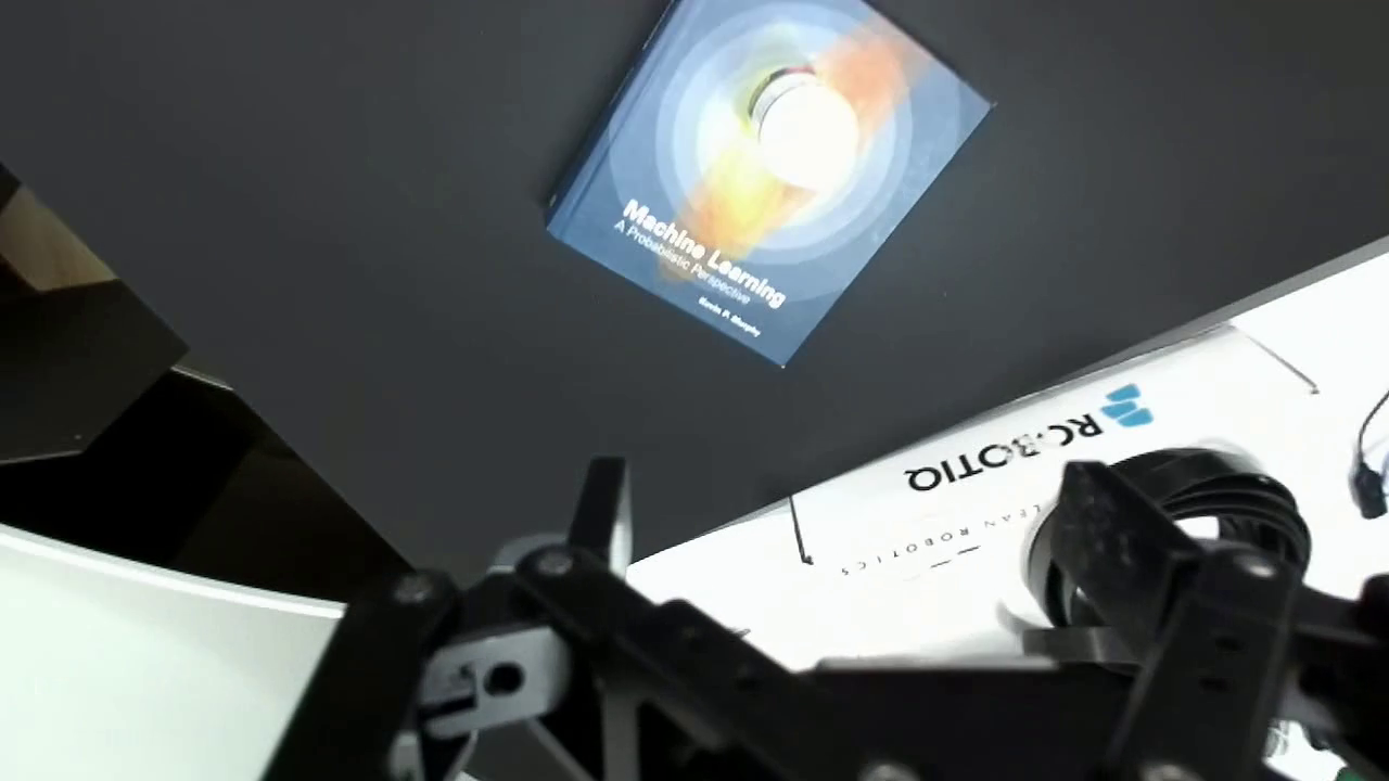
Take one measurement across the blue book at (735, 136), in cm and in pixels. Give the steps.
Actual span ≈ 21.0 cm
Opposite edges: (631, 71), (890, 232)
Apparent span = √((890 − 631)² + (232 − 71)²) = 305 px
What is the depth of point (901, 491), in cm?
70.4
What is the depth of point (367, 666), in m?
0.09
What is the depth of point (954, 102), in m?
0.52
